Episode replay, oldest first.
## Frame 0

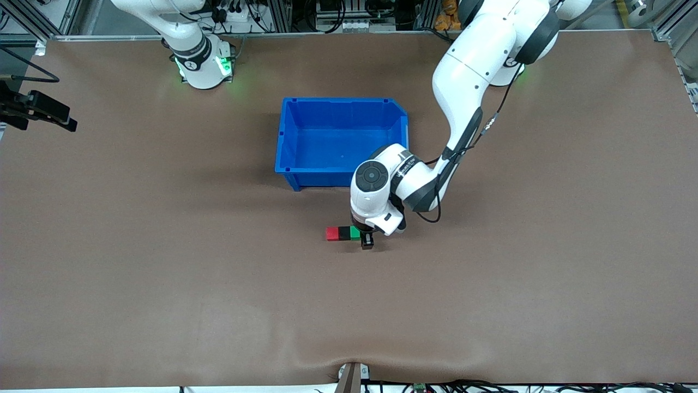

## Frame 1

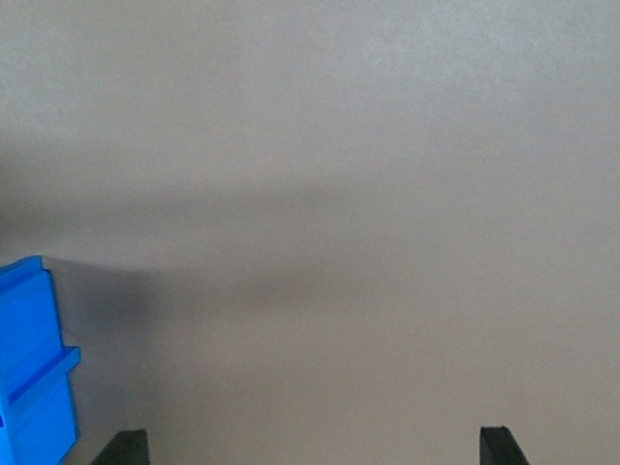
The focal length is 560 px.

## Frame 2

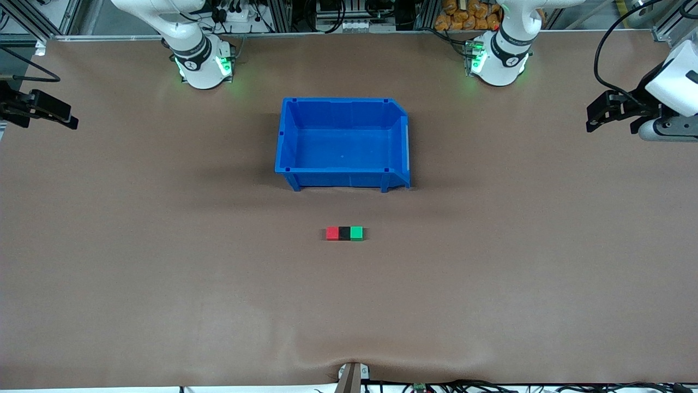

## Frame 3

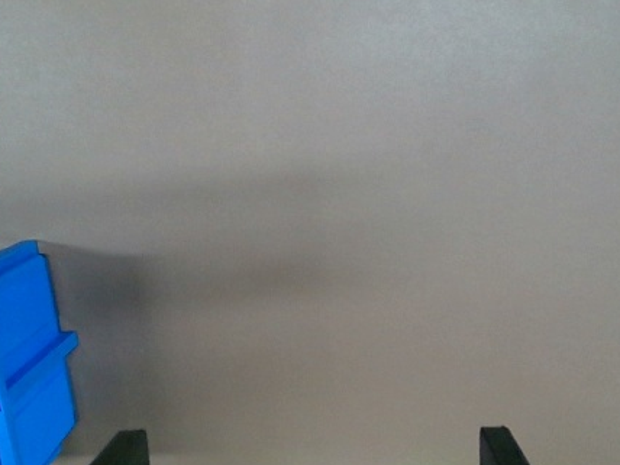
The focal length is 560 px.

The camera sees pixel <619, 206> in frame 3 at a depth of 59.5 centimeters.
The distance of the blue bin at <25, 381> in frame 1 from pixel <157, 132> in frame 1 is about 30.0 centimeters.
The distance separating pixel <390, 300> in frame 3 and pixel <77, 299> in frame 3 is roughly 37.5 centimeters.
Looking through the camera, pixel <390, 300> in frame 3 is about 65.3 centimeters away.
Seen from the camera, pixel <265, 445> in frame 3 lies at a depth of 72.4 centimeters.
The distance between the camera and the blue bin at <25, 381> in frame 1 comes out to 61.3 centimeters.
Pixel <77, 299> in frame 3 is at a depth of 69.4 centimeters.
